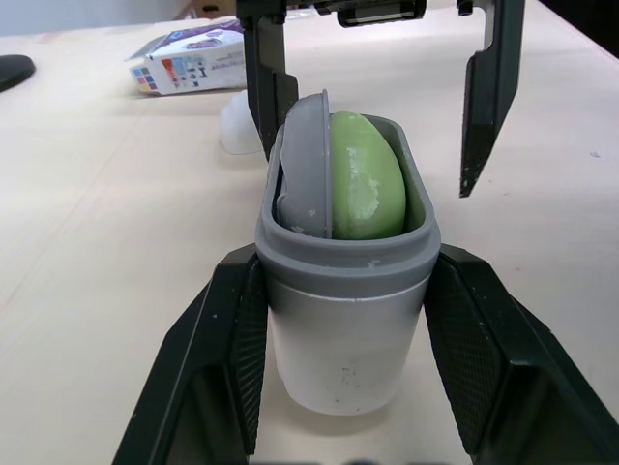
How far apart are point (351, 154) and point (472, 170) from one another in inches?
2.79

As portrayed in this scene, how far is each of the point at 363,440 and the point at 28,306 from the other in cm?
16.6

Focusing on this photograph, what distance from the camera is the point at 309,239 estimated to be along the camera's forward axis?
2.98 inches

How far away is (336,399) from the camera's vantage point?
105 mm

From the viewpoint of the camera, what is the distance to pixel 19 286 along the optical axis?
189 mm

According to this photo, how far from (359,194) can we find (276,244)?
2.1cm

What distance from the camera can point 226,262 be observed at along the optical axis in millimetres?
84

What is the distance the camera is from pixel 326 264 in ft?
0.25

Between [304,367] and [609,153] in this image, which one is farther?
[609,153]

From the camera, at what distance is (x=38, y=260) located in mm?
202

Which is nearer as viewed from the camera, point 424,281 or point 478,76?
point 424,281

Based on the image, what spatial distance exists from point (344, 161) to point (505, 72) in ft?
0.26

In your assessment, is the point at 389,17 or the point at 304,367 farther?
the point at 389,17

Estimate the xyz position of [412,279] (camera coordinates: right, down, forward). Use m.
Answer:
(0.021, 0.009, 0.078)

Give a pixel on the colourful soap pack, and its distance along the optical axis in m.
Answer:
(189, 68), 0.312 m

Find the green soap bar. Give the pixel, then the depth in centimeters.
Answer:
(368,184), 8.5 centimeters

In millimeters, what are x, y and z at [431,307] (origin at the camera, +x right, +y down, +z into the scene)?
(30, 18, 92)

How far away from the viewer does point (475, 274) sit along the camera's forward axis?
0.08 m

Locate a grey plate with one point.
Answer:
(305, 165)

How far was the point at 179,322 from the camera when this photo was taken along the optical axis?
2.71 inches
